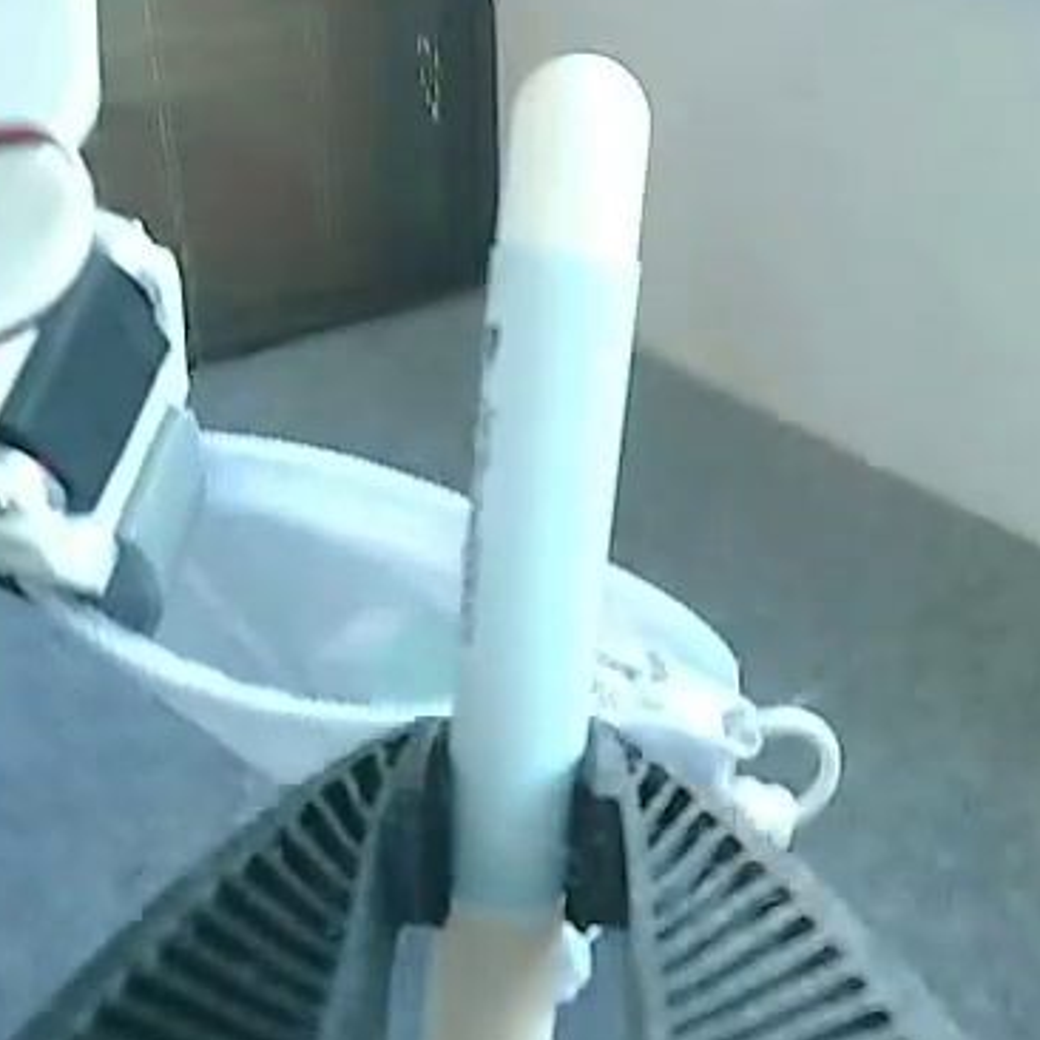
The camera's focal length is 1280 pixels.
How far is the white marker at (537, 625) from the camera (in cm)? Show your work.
Real size ≈ 1.2 cm
Opposite edges: (464, 619), (597, 631)
Size in the image = √((597 − 464)² + (631 − 619)²) = 134 px
Distance from the camera = focal length × real size / size in the image = 1280 × 1.2 / 134 = 11.5 cm
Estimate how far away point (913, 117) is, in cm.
54.6
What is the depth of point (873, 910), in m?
0.386
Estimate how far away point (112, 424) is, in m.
0.188
